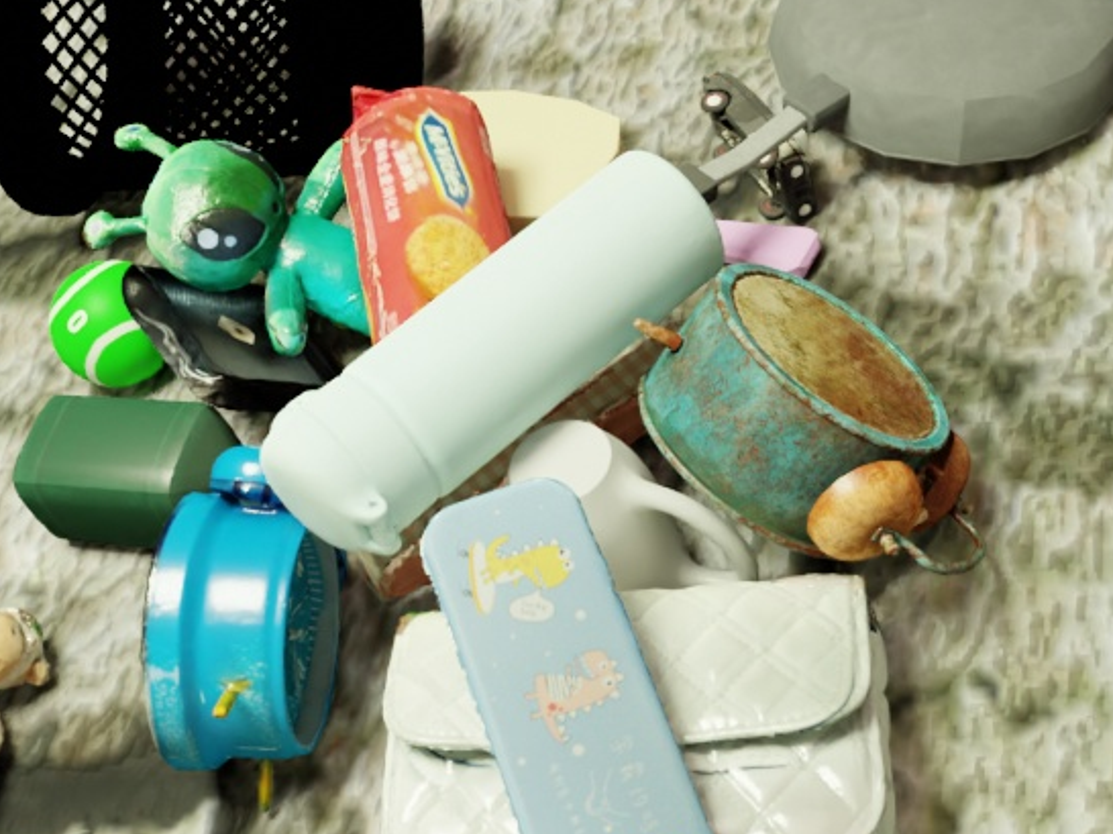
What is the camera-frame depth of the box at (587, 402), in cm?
84.2
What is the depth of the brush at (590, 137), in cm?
94.0
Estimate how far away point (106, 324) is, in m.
0.936
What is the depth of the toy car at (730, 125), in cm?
93.4
